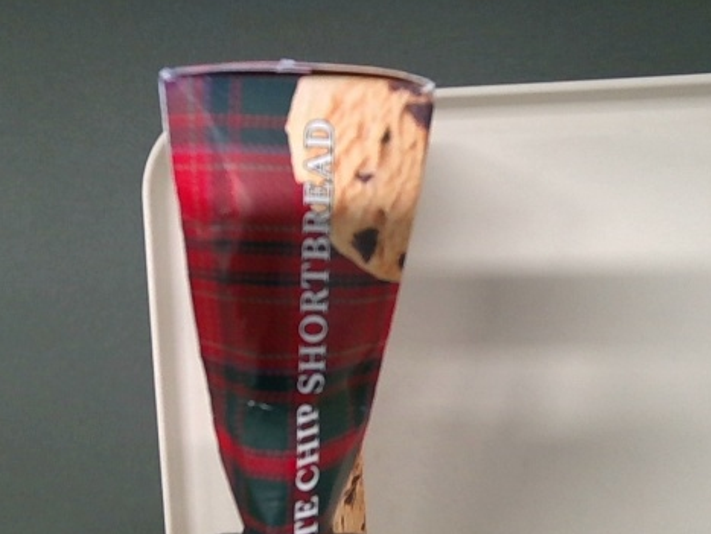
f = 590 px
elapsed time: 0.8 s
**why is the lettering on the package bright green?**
the lettering is actually white or silvery, not green.

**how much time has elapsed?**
0.8 seconds

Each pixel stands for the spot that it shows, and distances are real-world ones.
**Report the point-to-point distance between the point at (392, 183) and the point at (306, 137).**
Roughly 14mm in a straight line.

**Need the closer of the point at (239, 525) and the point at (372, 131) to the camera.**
The point at (372, 131).

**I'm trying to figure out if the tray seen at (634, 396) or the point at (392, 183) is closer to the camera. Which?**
The point at (392, 183) is nearer.

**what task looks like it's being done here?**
it looks like a shortbread package is being picked up from or placed onto a pale tray.

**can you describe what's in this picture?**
a red and green tartan shortbread package with a cookie pictured on it stands up in front of a pale tray-like surface with a dark grey-green background.

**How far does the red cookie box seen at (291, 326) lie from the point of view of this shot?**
83mm from the camera.

